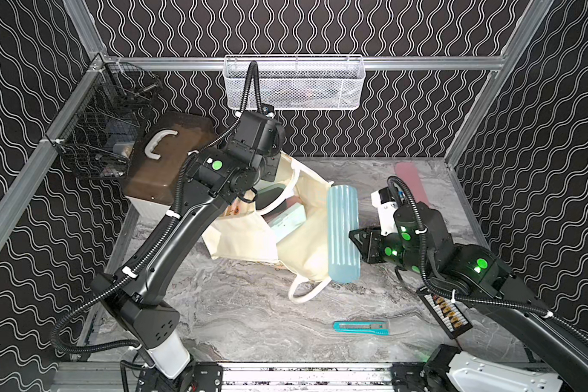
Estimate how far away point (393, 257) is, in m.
0.570
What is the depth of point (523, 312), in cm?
43.3
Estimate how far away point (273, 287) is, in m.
0.912
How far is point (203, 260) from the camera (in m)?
0.964
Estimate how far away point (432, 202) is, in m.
1.101
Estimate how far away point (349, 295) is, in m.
0.898
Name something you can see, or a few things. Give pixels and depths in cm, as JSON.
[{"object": "teal utility knife", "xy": [375, 327], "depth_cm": 83.4}, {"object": "black wire basket", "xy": [119, 96], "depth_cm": 100.4}]
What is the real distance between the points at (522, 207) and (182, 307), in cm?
98.1
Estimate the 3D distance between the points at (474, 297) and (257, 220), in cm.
41.5
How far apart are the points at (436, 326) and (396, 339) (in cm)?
11.6
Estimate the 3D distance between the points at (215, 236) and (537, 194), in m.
0.865
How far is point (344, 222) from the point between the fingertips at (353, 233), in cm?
3.0
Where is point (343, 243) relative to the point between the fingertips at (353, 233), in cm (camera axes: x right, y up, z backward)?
-2.1, -2.4, -0.8
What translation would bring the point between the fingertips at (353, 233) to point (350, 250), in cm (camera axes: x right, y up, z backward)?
-0.8, -3.7, 0.3
